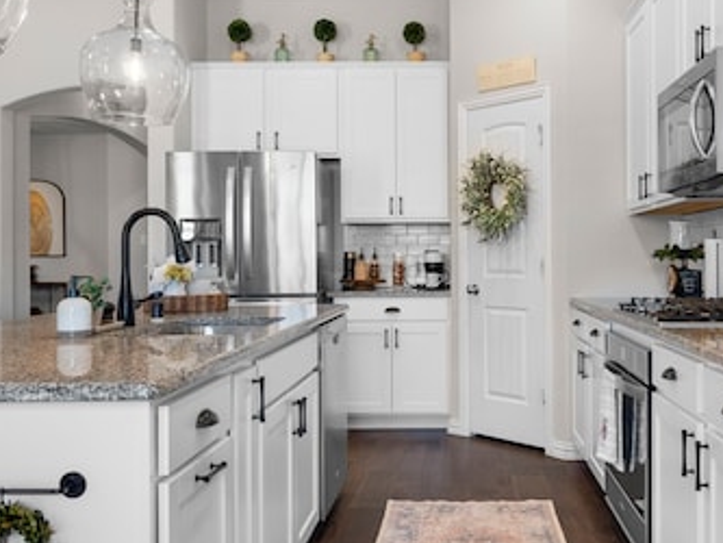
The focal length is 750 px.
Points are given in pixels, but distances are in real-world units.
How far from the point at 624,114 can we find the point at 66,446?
360 cm

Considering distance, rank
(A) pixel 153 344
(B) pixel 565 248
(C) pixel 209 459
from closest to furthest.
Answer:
(C) pixel 209 459
(A) pixel 153 344
(B) pixel 565 248

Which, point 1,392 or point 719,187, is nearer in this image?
point 1,392

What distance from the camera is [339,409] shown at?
349 centimetres

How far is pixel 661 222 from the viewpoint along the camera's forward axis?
4200 mm

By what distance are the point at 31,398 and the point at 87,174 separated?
28.3 feet

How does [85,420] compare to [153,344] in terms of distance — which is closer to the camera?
[85,420]

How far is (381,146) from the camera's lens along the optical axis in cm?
518

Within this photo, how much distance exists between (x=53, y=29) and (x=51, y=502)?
15.8 ft

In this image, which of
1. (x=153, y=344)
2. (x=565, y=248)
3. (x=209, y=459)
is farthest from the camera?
(x=565, y=248)

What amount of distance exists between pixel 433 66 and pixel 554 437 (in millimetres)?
2605

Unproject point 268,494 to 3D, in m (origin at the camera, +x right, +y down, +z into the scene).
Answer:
(-0.27, 0.66, 2.30)

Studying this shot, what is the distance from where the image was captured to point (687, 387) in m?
2.00

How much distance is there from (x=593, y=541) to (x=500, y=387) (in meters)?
1.71

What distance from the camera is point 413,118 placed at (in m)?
5.13

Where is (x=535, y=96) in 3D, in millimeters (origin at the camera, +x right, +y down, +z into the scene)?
(1035, -1041, 4333)

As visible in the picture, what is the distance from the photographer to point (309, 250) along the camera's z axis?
494cm

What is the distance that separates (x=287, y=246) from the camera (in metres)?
4.96

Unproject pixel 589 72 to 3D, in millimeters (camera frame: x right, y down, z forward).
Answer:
(1328, -1160, 4200)

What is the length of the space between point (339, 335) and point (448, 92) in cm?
226

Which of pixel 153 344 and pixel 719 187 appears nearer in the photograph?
pixel 153 344

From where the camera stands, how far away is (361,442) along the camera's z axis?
476 cm

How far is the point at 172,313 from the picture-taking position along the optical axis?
306 centimetres
